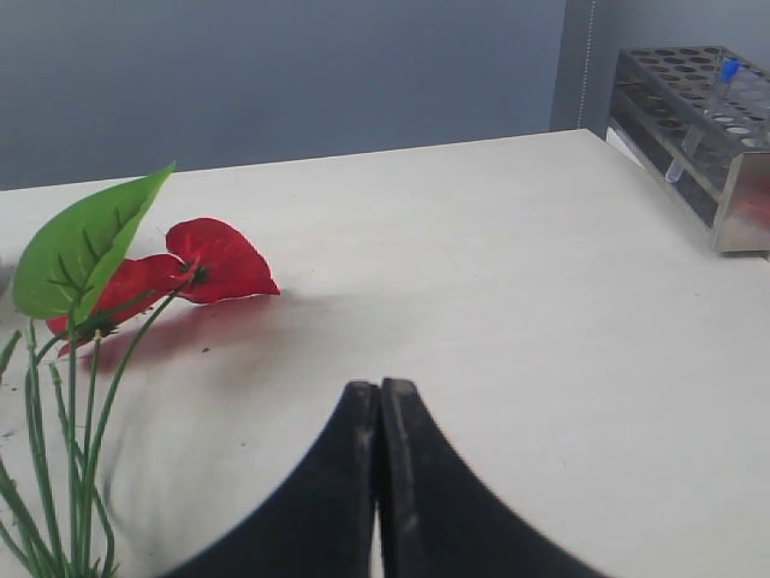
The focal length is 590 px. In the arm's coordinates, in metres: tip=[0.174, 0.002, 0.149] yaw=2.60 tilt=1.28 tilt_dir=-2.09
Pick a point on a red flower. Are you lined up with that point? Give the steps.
Red flower: pixel (217, 259)
Where the gripper would land if lowered vertically: below the image
Offset right in the image ~ -0.120 m
Offset up in the image ~ 0.246 m
Image right, in the arm's axes = (cos(yaw), sin(yaw)) = (cos(2.60), sin(2.60)) = (-0.857, 0.516)
Image up, in the arm's axes = (-sin(yaw), cos(yaw)) = (-0.516, -0.857)
Move = offset right * image right + offset up * image up = -0.120 * (-0.857, 0.516) + 0.246 * (-0.516, -0.857) = (-0.024, -0.273) m
Target = tip + move = (0.174, 0.002) + (-0.024, -0.273) = (0.150, -0.271) m
Distance to move = sqrt((-0.024)**2 + (-0.273)**2) = 0.274 m
Lined up (within 0.02 m)? 0.274 >= 0.02, so no
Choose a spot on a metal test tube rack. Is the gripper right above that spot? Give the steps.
Metal test tube rack: pixel (732, 178)
Where the gripper would land if lowered vertically: below the image
Offset right in the image ~ 0.261 m
Offset up in the image ~ 0.329 m
Image right, in the arm's axes = (cos(yaw), sin(yaw)) = (cos(2.60), sin(2.60)) = (-0.857, 0.516)
Image up, in the arm's axes = (-sin(yaw), cos(yaw)) = (-0.516, -0.857)
Move = offset right * image right + offset up * image up = 0.261 * (-0.857, 0.516) + 0.329 * (-0.516, -0.857) = (-0.393, -0.147) m
Target = tip + move = (0.174, 0.002) + (-0.393, -0.147) = (-0.219, -0.145) m
Distance to move = sqrt((-0.393)**2 + (-0.147)**2) = 0.420 m
Lined up (within 0.02 m)? 0.420 >= 0.02, so no
